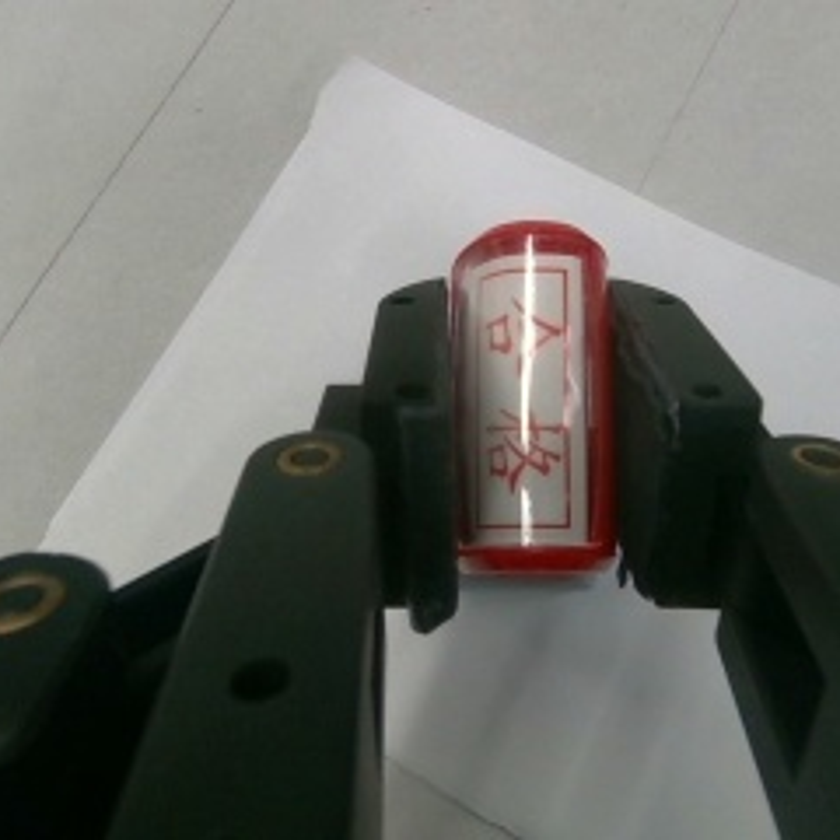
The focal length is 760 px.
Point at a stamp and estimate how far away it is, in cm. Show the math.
Position in the image: (530, 393)
Opposite edges: (527, 221), (537, 575)
Span in pixels = sqrt((537 - 527)^2 + (575 - 221)^2) = 354 px
True span: about 4.9 cm
Distance = focal length * true span / span in pixels = 760 * 4.9 / 354 = 10.5 cm
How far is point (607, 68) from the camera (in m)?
0.149
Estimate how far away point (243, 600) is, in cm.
6.1
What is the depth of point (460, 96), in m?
0.148
